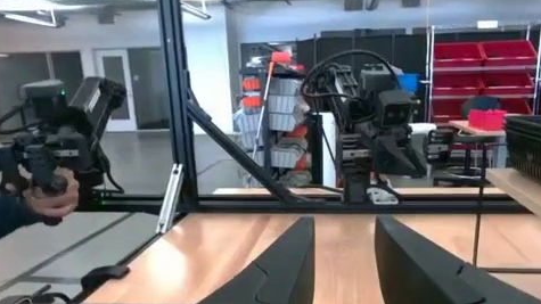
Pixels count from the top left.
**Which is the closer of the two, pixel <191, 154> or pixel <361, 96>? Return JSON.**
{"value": "pixel <361, 96>"}

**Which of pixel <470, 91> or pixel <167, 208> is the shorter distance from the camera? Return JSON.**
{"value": "pixel <167, 208>"}

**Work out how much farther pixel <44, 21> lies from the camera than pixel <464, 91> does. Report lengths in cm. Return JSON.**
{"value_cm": 156}

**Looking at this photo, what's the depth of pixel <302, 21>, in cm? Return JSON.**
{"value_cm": 463}

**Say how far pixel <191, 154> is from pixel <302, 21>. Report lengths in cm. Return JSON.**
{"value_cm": 421}

